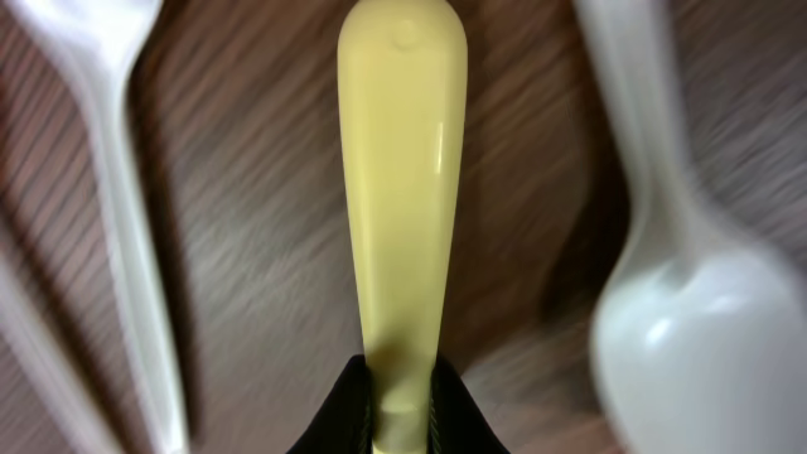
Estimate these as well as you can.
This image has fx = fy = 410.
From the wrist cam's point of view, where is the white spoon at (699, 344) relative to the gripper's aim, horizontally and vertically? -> 6.2 cm to the right / 1.4 cm up
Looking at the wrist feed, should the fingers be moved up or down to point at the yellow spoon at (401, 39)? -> up
